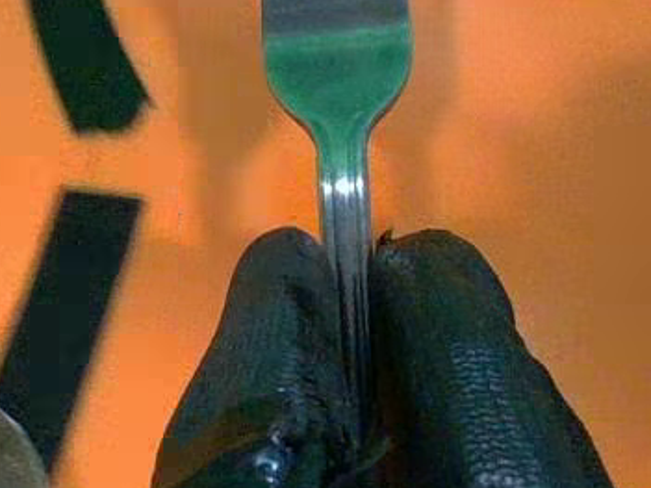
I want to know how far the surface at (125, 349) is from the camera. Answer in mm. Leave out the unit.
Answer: 128
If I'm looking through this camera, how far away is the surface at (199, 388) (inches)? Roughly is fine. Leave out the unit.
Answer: 3
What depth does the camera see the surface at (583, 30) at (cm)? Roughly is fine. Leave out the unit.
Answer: 15
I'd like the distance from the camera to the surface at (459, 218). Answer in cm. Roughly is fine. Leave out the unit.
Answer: 13
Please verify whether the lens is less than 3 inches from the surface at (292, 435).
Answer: Yes
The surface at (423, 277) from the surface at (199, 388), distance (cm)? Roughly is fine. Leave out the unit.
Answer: 3
